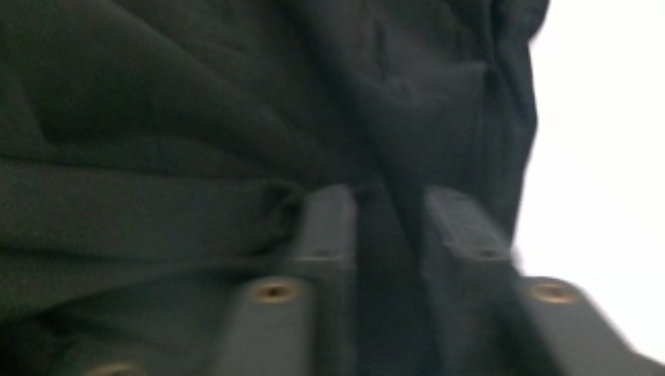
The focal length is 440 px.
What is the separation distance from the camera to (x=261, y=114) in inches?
4.36

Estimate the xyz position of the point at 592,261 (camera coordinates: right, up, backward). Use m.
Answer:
(0.069, -0.020, -0.115)

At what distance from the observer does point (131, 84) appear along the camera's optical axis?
104 millimetres

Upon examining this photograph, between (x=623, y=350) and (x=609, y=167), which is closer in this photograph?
(x=623, y=350)

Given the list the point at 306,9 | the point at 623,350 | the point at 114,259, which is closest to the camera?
the point at 623,350

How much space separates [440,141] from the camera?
10.7cm

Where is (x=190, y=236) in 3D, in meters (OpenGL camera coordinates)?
(-0.031, -0.011, -0.099)

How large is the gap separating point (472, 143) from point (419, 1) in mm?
56

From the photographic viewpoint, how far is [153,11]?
114 millimetres

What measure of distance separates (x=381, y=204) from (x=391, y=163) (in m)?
0.010

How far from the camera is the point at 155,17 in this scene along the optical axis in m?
0.114

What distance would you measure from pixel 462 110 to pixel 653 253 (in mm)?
66

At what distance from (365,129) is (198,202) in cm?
4.3

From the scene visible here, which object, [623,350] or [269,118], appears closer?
[623,350]

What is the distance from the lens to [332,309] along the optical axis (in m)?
0.073

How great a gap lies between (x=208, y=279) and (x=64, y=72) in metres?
0.059

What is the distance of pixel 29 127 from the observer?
108 millimetres

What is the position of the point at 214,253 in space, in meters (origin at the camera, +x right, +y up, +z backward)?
(-0.026, -0.014, -0.098)

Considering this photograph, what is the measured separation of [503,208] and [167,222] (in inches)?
3.07

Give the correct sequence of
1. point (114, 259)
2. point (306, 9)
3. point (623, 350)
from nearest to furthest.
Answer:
point (623, 350)
point (114, 259)
point (306, 9)

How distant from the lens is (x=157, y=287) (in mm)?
95

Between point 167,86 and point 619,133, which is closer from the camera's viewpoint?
point 167,86

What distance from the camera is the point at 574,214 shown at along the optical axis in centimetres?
12.2
